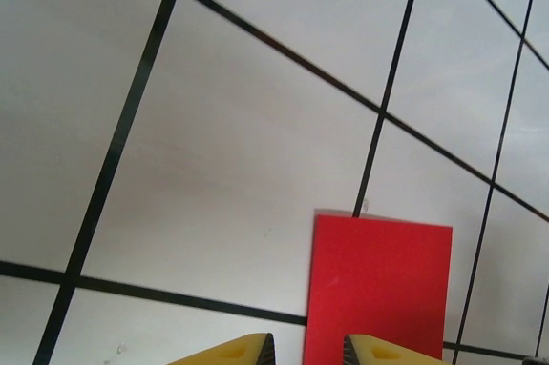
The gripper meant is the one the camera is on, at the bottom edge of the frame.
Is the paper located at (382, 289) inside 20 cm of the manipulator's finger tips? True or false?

true

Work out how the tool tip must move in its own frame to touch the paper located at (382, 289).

right 3.6 cm, then down 4.0 cm, then forward 7.7 cm

